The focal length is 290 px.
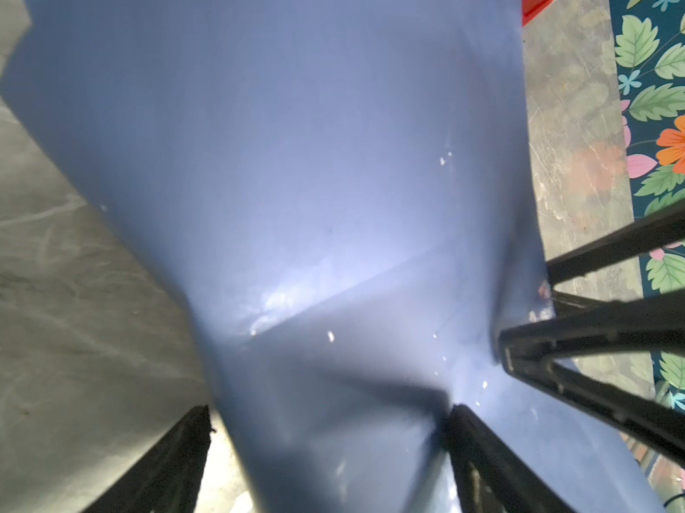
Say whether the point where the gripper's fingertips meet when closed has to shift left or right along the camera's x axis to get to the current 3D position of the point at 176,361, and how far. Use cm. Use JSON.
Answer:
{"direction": "left", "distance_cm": 6.4}

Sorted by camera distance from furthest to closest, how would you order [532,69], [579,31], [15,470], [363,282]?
[579,31]
[532,69]
[15,470]
[363,282]

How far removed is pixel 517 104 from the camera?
0.099 metres

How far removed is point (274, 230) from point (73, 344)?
0.102m

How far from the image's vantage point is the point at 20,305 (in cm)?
9.2

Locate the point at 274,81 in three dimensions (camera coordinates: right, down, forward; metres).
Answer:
(-0.013, -0.031, 0.054)

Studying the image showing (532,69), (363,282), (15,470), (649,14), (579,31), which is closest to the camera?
(363,282)

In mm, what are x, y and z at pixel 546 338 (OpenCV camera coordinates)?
(62, 24, 90)

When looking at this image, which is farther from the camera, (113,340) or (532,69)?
(532,69)

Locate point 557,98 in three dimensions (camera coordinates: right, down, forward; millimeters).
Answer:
(230, -159, 320)

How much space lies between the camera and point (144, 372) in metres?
0.110

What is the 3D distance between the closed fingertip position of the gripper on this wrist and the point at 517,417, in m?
0.069

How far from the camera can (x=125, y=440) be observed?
0.106m

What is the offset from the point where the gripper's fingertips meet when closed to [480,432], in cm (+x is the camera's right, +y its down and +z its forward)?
(4.3, -0.7, -1.4)

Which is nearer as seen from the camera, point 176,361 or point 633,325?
point 633,325

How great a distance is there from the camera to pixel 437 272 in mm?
78

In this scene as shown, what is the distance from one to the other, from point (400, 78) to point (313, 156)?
0.103 ft

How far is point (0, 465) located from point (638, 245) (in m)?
0.226

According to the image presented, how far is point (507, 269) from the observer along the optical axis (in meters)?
0.100

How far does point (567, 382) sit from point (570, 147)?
339mm

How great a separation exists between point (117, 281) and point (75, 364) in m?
0.030

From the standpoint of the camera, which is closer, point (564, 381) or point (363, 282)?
point (363, 282)

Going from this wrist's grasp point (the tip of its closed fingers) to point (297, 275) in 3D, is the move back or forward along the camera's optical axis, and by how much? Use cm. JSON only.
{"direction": "back", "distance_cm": 3.8}

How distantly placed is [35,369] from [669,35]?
2.586 ft

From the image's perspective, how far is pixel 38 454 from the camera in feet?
0.304

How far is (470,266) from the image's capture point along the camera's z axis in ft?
0.285

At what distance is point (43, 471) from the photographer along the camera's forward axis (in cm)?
9.3
